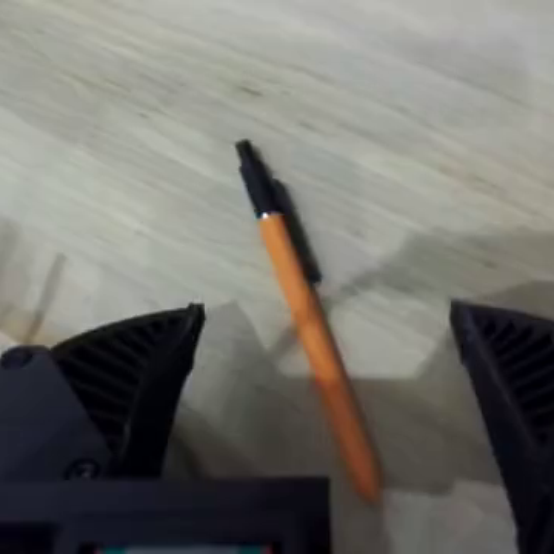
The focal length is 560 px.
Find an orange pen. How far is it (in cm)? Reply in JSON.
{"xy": [317, 340], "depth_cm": 21.2}
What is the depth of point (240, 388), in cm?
22.7
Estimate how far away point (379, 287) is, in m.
0.216
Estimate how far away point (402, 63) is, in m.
0.220
